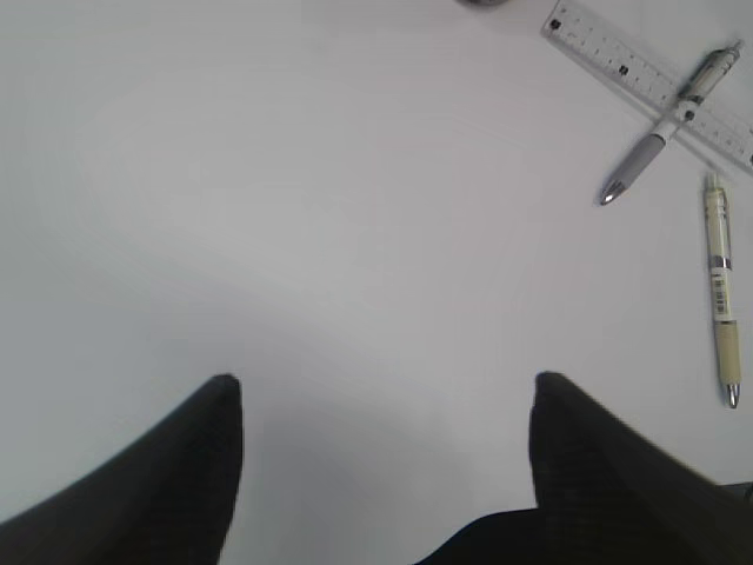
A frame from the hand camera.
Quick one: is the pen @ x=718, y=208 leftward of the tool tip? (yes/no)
No.
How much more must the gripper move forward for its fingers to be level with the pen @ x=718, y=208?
0.242 metres.
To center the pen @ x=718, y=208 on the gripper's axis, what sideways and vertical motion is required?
Right 0.203 metres and down 0.023 metres.
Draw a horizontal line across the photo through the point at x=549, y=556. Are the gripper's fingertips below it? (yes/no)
No.
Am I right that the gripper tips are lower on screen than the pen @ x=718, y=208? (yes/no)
Yes.
